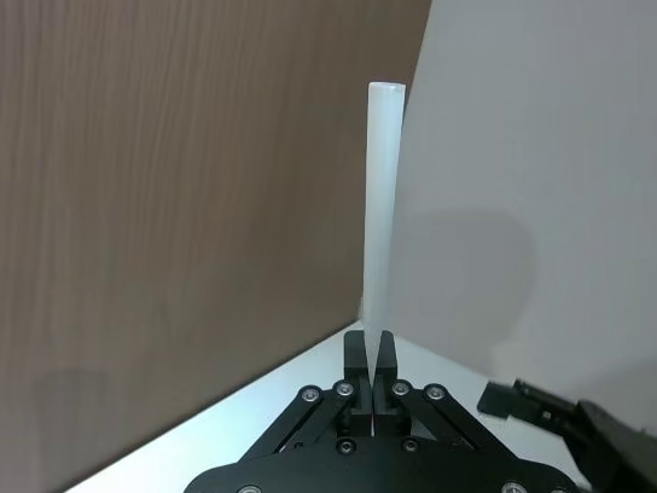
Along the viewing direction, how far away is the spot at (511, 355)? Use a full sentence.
Measured from the camera, the spot at (511, 355) is 72.5 centimetres away.
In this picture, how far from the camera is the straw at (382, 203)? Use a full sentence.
From the lens, the straw at (382, 203) is about 14.6 centimetres away.
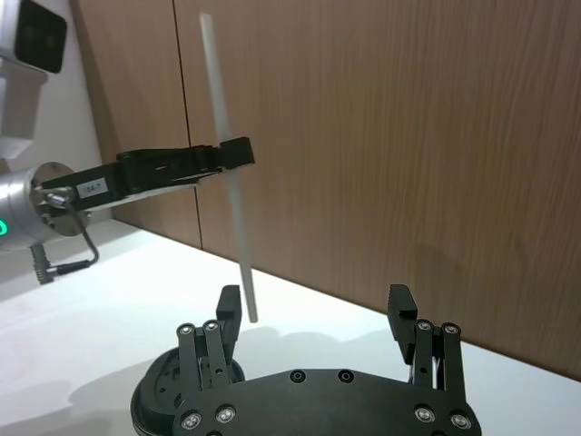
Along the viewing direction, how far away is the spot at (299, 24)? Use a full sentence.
Measured from the camera, the spot at (299, 24) is 47.8 centimetres away.
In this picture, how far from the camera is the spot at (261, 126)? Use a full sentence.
From the lens, the spot at (261, 126) is about 56.9 centimetres away.
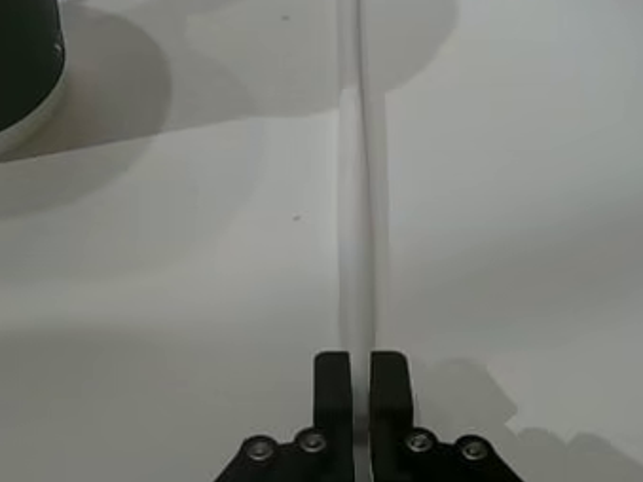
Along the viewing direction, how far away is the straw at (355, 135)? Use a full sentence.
Measured from the camera, the straw at (355, 135) is 22.7 centimetres away.
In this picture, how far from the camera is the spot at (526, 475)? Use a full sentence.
From the lens, the spot at (526, 475) is about 17.3 centimetres away.
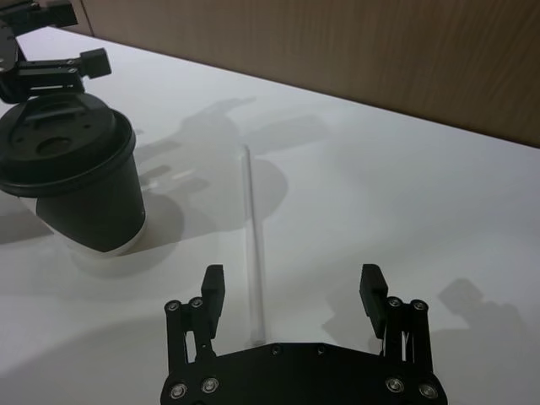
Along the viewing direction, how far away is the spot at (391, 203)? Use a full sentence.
Measured from the camera, the spot at (391, 203) is 31.5 centimetres away.
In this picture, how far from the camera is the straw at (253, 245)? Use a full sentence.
From the lens, the straw at (253, 245) is about 27.9 centimetres away.
